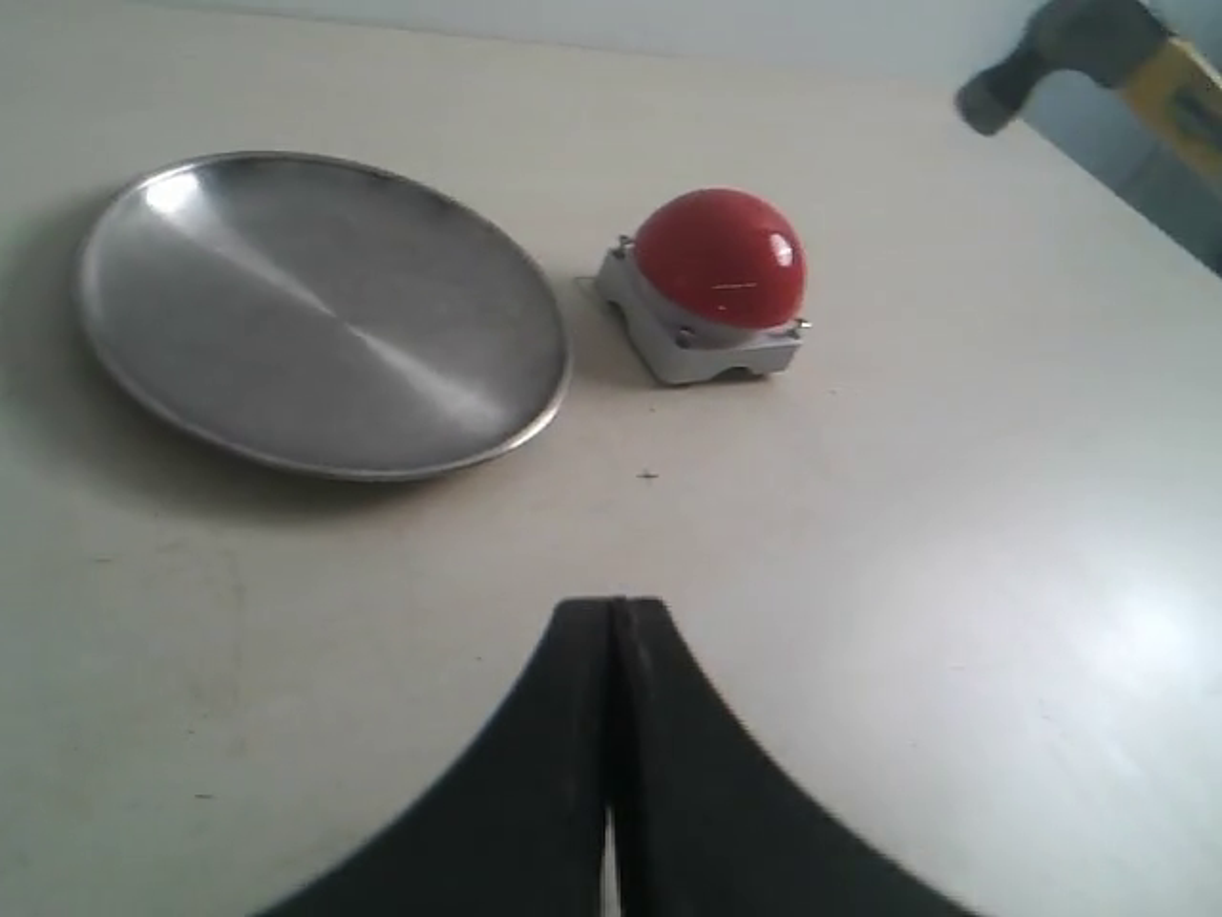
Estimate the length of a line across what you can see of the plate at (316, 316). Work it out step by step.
Real span ~ 18.0 cm
Opposite edges: (78, 265), (567, 368)
Span in pixels = sqrt((567 - 78)**2 + (368 - 265)**2) = 500 px
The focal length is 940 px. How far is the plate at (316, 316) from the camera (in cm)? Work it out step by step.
Distance = focal length * real span / span in pixels = 940 * 18.0 / 500 = 33.8 cm
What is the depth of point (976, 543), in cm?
42.4
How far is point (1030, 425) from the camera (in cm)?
51.4
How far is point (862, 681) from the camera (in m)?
0.342
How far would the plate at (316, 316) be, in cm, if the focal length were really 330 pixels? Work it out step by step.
Distance = focal length * real span / span in pixels = 330 * 18.0 / 500 = 11.9 cm
